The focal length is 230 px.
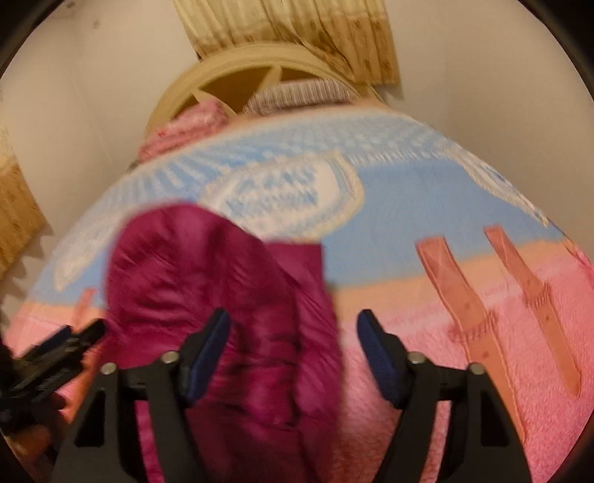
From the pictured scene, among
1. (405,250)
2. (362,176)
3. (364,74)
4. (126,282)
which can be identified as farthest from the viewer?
(364,74)

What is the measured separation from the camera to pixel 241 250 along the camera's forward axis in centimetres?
16.4

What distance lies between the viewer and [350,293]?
0.743 ft

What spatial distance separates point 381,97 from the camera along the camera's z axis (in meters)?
1.267

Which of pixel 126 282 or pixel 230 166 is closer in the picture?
pixel 126 282

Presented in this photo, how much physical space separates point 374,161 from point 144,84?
1854 millimetres

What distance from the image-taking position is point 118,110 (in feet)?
4.023

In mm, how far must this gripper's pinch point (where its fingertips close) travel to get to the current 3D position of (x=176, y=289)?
90

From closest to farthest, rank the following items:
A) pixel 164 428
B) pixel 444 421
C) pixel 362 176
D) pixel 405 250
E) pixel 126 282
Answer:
1. pixel 164 428
2. pixel 444 421
3. pixel 126 282
4. pixel 405 250
5. pixel 362 176

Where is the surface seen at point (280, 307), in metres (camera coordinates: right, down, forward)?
(-0.008, 0.038, 0.167)

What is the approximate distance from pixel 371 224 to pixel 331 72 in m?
1.433

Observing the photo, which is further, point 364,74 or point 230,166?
point 364,74

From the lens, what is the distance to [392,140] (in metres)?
0.515

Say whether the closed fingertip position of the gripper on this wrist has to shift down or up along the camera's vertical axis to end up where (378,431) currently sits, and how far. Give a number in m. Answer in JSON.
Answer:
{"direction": "down", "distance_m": 0.093}

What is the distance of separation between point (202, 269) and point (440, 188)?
38.4cm

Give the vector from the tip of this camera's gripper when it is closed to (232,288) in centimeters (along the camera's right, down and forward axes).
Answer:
(-4.2, -1.4, 2.9)

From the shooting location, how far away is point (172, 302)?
15.4cm

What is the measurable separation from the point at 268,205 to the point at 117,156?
2095mm

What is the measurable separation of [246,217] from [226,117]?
4.335 ft

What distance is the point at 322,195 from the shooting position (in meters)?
0.365

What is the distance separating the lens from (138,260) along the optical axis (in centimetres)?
15.7

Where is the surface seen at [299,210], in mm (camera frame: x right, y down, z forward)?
(13, -70, 349)

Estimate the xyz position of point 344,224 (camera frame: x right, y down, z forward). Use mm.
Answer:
(72, -42, 305)

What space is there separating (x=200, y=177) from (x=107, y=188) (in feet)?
5.972

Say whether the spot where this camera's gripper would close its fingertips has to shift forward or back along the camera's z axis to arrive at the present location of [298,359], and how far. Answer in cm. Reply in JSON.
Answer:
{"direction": "forward", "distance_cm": 2.4}

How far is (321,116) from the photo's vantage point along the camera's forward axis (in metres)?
0.841
